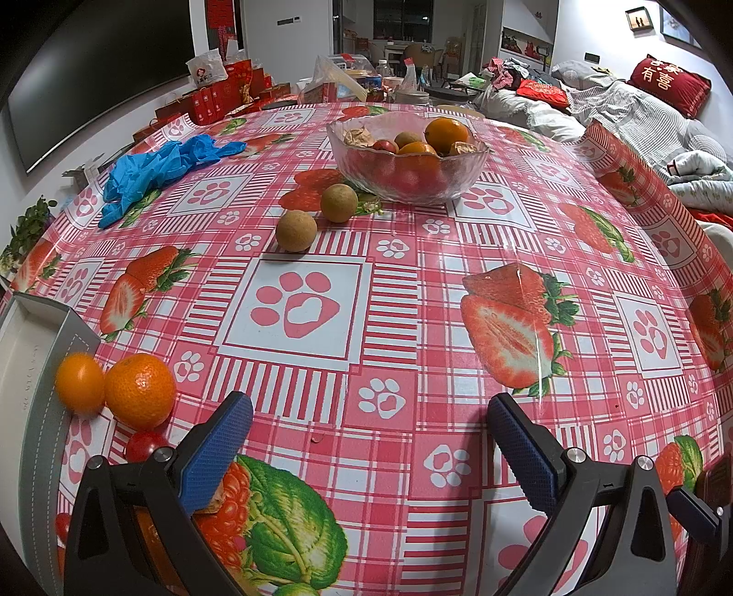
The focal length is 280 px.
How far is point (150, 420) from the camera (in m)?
0.088
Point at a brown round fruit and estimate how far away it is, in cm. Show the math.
Location: (296, 228)
Edges: (289, 251), (302, 211)
Size in pixels = √((302 - 289)² + (251 - 211)²) = 42 px
Actual size ≈ 2.5 cm
Distance = focal length · actual size / size in pixels = 280 · 2.5 / 42 = 16.7 cm
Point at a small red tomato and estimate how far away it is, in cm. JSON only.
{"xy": [388, 143], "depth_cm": 18.9}
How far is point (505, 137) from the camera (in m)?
0.335
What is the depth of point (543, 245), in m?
0.179
